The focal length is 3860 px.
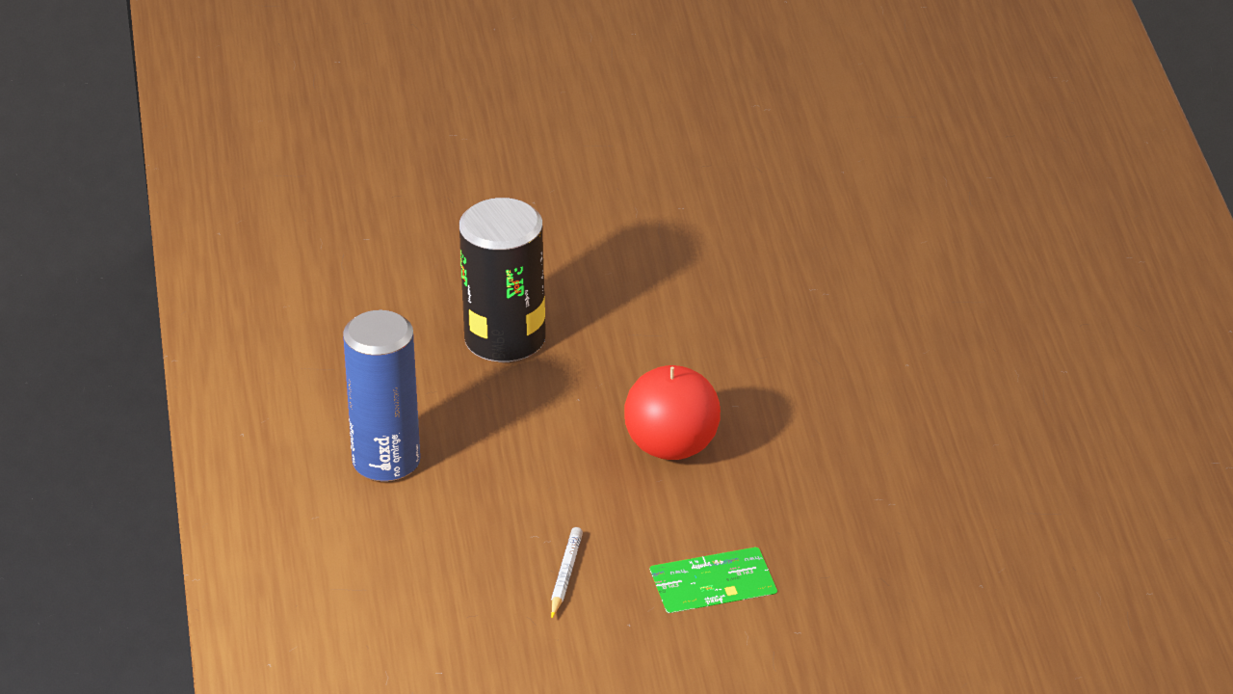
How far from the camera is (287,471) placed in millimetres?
3004

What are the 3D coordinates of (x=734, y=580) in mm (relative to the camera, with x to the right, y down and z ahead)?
(89, 175, 2898)

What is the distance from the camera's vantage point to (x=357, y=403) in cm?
294.7

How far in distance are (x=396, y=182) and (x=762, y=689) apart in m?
0.695

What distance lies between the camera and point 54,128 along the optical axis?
4.886 metres

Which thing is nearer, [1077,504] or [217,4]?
[1077,504]

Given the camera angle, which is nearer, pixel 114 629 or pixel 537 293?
pixel 537 293

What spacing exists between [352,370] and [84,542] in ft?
4.609

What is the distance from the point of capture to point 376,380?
9.596 feet

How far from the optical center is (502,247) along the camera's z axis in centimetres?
303.1

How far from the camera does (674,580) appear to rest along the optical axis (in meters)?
2.899

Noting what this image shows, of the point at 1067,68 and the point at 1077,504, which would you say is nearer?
the point at 1077,504

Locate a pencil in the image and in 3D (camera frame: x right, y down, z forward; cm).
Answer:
(565, 569), at (-3.8, 16.7, 289.9)

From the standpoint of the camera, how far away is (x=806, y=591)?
2.889m

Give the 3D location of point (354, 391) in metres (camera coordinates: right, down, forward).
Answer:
(-0.199, 0.034, 2.942)

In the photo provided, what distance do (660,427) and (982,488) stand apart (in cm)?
25.3

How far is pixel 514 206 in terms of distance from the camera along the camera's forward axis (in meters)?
3.067

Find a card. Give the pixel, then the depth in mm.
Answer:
(713,579), 2899 mm

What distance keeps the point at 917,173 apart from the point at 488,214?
0.436 metres
